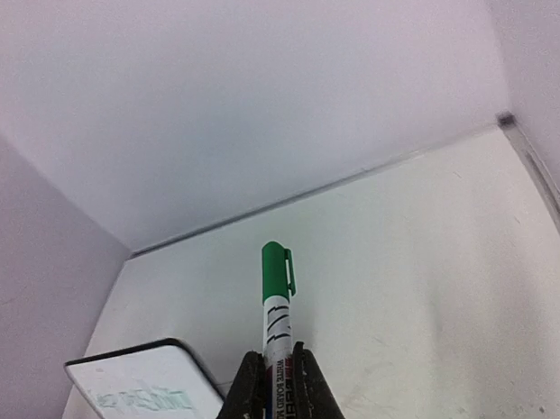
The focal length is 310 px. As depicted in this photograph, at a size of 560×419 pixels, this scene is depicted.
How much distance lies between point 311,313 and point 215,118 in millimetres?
374

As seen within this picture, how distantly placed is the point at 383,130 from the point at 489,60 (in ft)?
0.729

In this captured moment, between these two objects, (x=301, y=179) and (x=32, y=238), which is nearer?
(x=301, y=179)

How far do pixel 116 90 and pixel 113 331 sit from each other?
606mm

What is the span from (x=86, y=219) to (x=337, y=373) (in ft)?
3.124

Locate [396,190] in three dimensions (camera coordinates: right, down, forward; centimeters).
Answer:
(17.9, -2.9, 45.6)

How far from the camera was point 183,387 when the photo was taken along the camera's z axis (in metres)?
0.240

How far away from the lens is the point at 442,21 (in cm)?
35.0

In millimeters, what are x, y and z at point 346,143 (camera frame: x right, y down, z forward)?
(120, -118, 543)

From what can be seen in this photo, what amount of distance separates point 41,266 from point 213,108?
0.726 m

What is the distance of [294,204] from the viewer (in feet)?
1.950

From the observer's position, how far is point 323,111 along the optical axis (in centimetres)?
50.2

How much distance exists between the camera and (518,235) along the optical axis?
29.0 centimetres

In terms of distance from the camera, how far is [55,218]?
2.705 ft

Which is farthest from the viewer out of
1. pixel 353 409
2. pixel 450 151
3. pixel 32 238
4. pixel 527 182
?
pixel 32 238

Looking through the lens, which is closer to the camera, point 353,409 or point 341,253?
point 353,409

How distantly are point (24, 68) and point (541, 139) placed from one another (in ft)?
3.185

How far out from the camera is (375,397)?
11.19 inches

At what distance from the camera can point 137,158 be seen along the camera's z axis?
2.144ft

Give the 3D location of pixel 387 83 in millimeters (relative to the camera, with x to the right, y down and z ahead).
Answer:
(169, -198, 443)

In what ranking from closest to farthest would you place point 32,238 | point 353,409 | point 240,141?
point 353,409 → point 240,141 → point 32,238

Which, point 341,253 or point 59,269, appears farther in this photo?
point 59,269

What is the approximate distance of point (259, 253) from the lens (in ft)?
1.845
